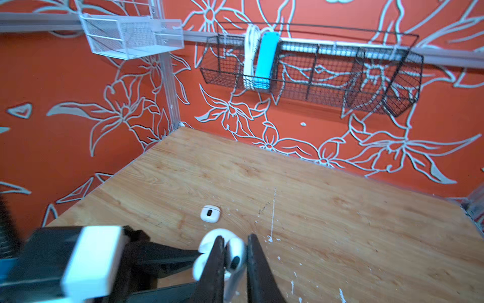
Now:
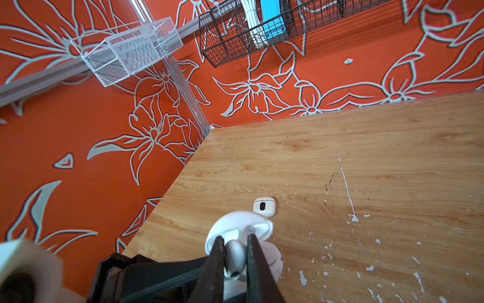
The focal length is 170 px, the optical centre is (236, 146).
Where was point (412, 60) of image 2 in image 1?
[338, 142]
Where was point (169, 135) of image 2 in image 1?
[139, 118]
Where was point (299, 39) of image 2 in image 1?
[276, 95]
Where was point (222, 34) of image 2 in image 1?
[221, 56]
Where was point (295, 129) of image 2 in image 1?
[252, 157]
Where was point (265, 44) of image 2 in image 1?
[252, 89]
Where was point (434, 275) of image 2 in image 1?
[300, 284]
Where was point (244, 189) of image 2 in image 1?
[197, 194]
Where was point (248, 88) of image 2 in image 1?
[226, 107]
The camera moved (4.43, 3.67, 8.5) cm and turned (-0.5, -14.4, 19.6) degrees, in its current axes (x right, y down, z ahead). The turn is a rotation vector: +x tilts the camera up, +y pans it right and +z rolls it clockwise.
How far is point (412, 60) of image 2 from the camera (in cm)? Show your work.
In image 1: (338, 142)
Lens distortion: small, but non-square pixels can throw off triangulation
Estimated depth ≈ 45.1 cm
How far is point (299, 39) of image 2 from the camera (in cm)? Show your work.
In image 1: (276, 95)
Lens distortion: small, but non-square pixels can throw off triangulation
Estimated depth ≈ 51.7 cm
